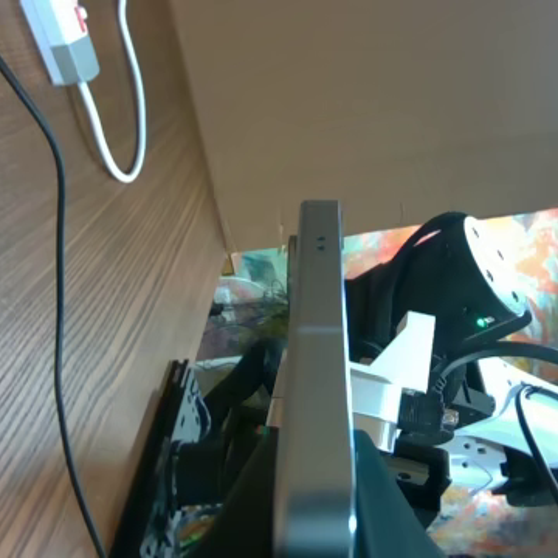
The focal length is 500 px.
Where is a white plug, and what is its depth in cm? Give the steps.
Location: (67, 64)
Edges: (37, 45), (87, 33)
Size in the image = sqrt((87 - 37)^2 + (45 - 33)^2) = 51 px
Physical size: about 4.1 cm
Depth = focal length * physical size / size in the image = 500 * 4.1 / 51 = 40.2 cm
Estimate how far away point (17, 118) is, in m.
0.356
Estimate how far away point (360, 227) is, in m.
0.947
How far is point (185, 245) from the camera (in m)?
0.705
